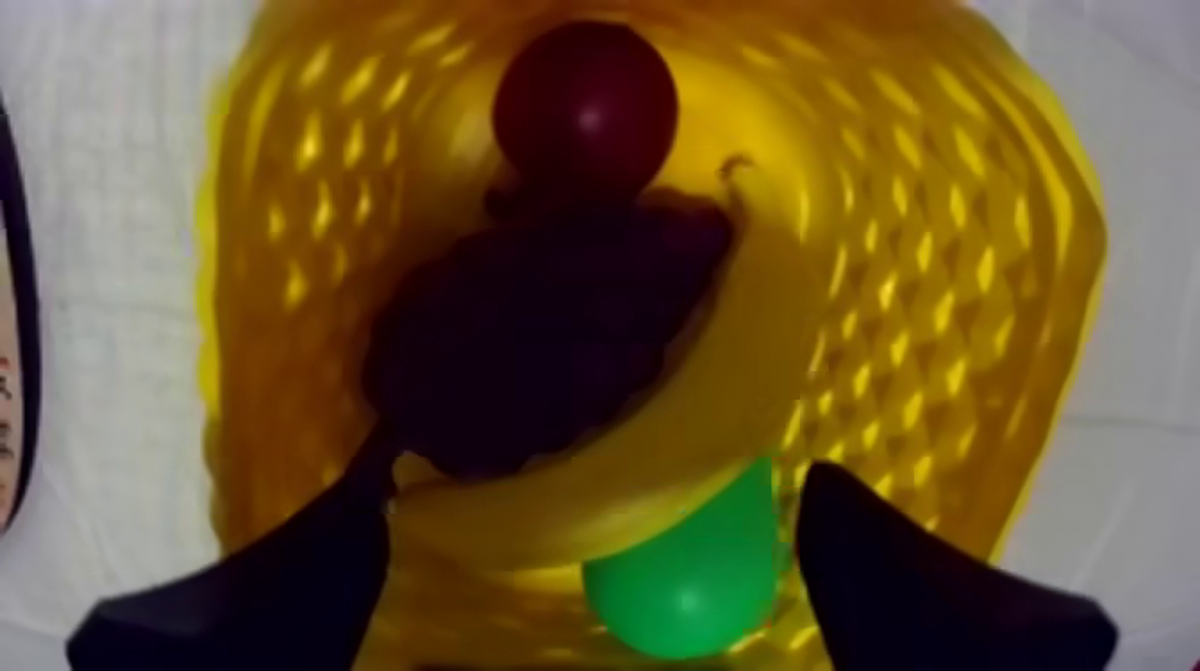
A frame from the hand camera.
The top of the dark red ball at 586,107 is 4.3 cm above the table.
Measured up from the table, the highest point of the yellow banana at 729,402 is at 6.5 cm.
